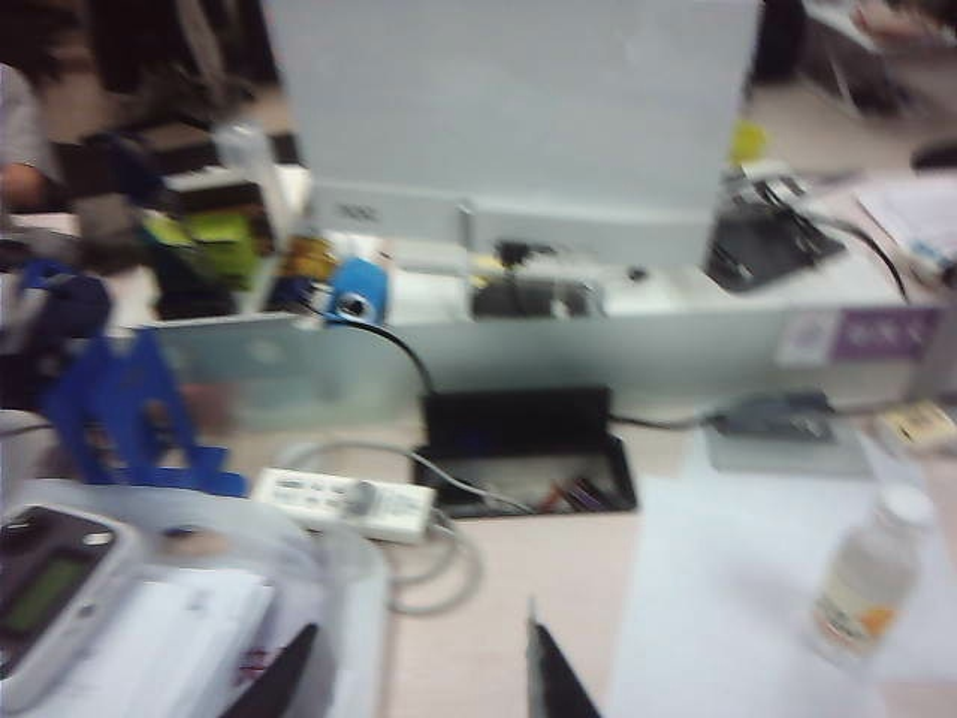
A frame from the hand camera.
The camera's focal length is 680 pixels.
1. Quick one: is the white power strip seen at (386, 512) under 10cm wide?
Yes
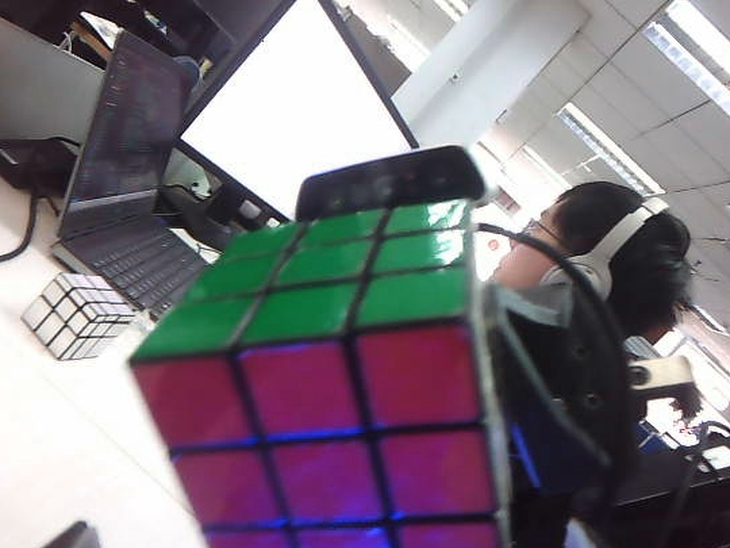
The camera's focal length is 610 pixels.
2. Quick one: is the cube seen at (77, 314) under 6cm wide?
No
